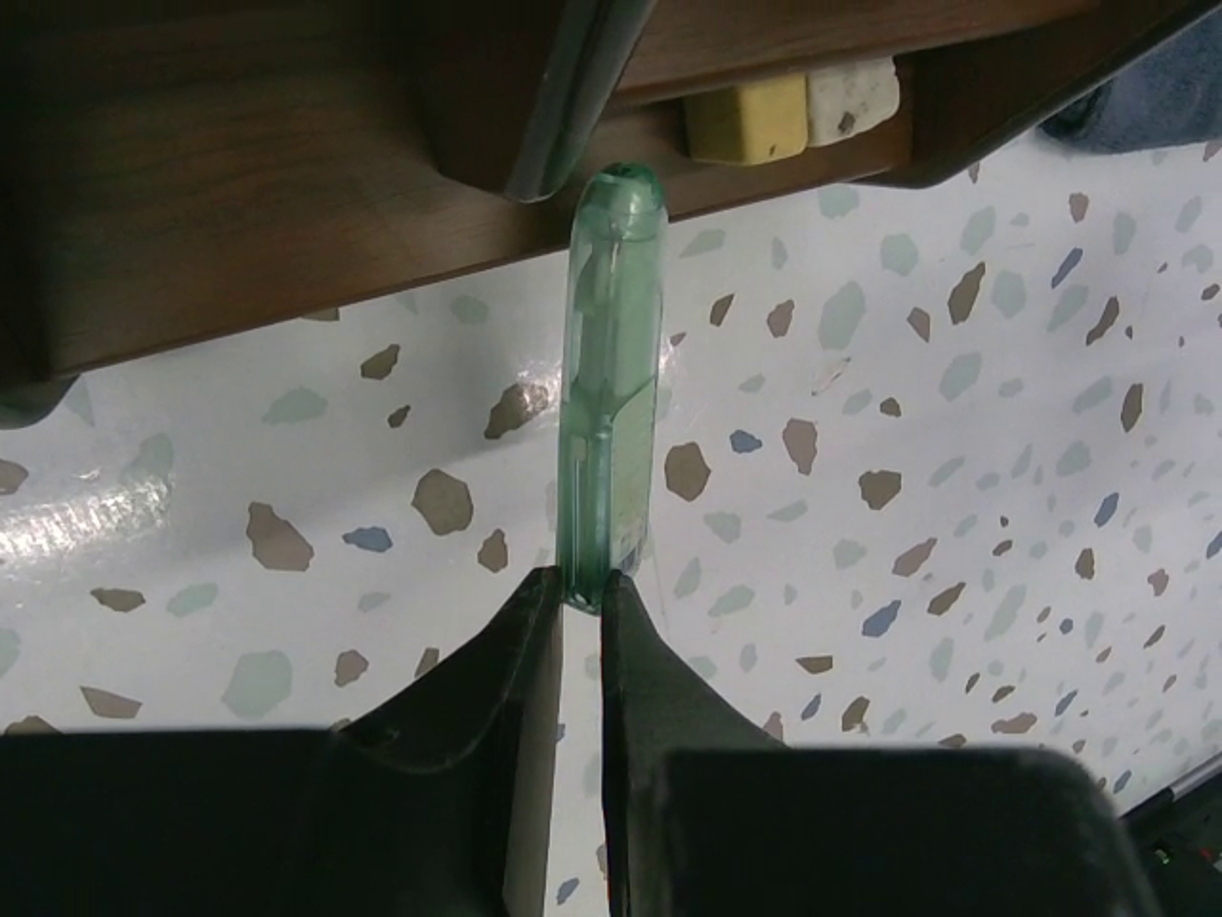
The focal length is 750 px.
the pale green tube overall length ... 76 mm
the wooden organizer depth value ... 111 mm
